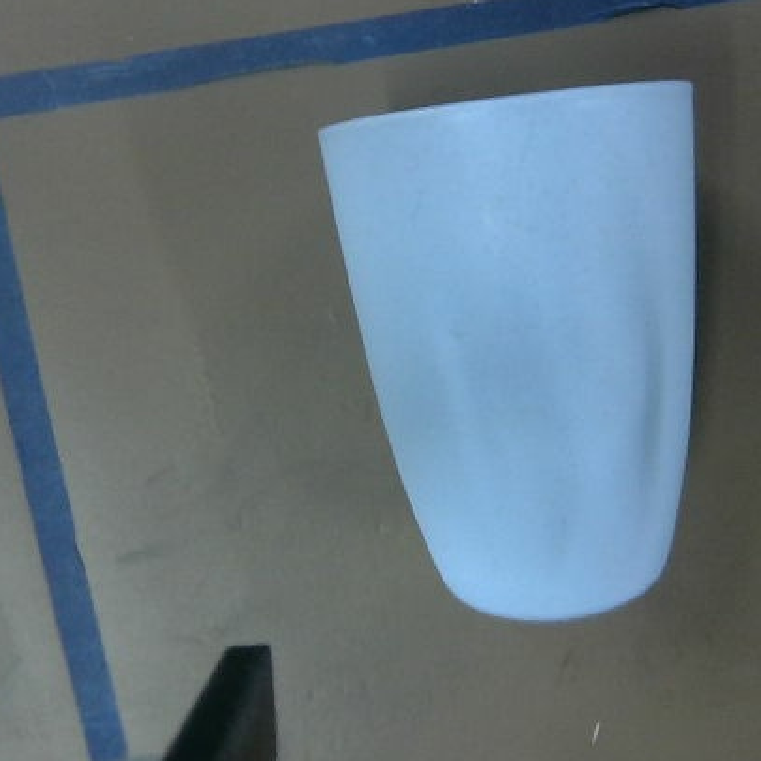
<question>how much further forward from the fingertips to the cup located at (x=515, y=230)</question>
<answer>7 mm</answer>
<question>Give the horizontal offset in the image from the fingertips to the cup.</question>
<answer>3 mm left</answer>
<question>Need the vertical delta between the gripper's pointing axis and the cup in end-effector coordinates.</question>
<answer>79 mm up</answer>
